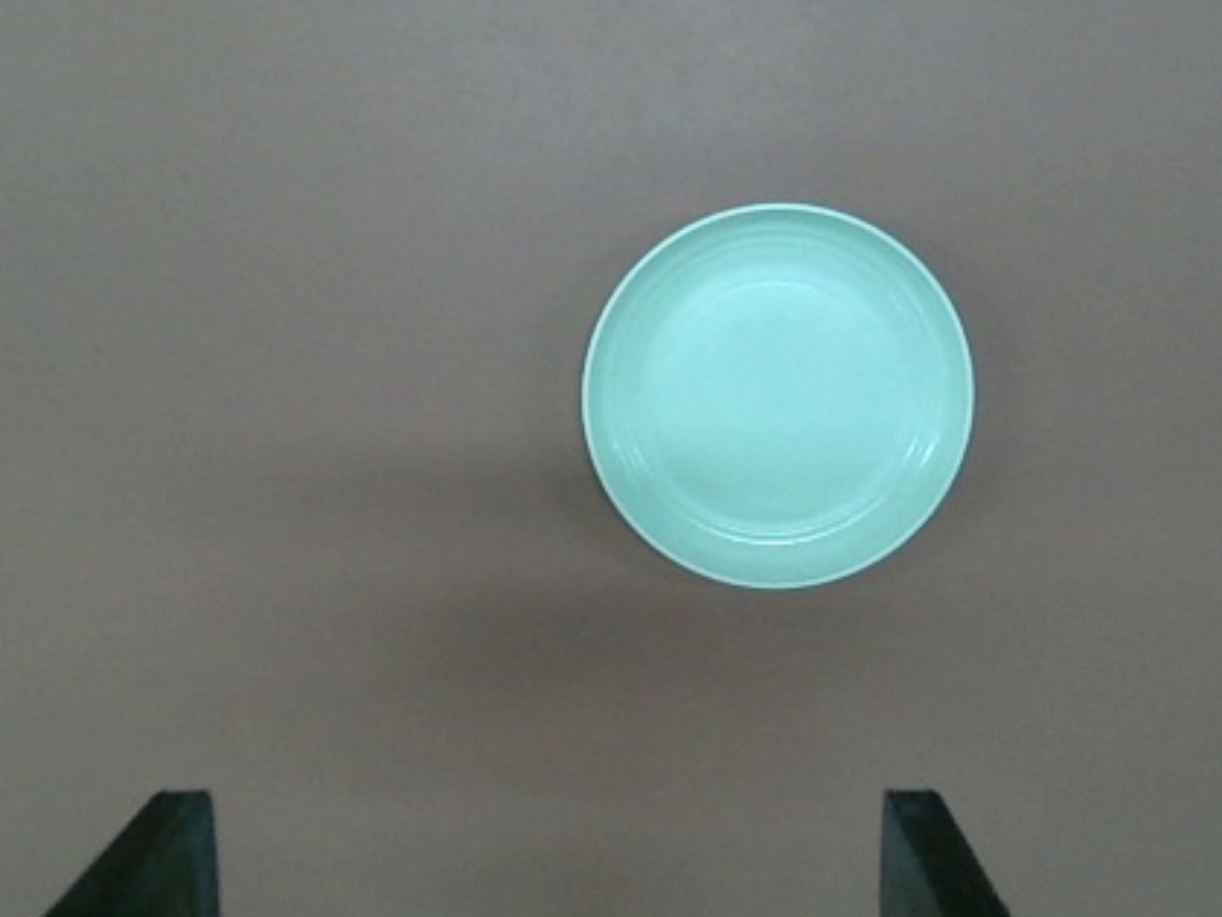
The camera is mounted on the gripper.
would the green plate at [778, 382] be more than 9.2 centimetres across
=> Yes.
